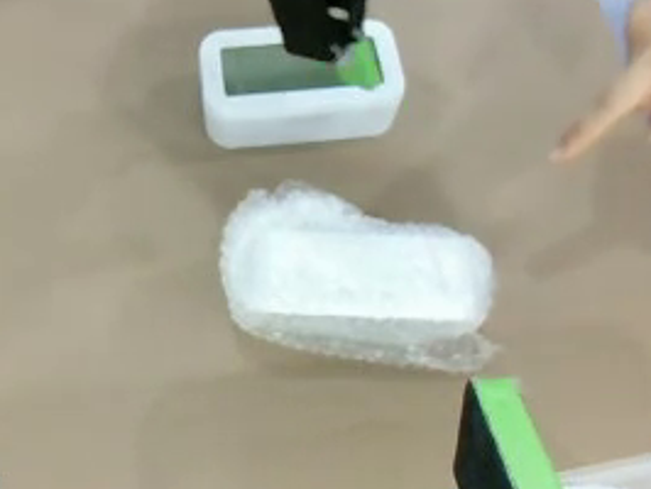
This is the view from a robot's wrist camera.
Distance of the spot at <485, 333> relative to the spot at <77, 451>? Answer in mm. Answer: 267
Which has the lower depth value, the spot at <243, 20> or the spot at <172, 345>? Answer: spot at <172, 345>
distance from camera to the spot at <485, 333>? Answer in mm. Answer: 574
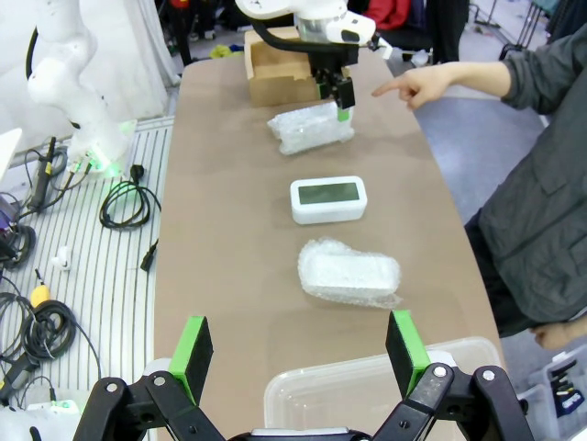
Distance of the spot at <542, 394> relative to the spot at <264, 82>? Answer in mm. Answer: 1621
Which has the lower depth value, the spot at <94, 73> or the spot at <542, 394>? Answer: spot at <542, 394>
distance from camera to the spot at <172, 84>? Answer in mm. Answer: 2223
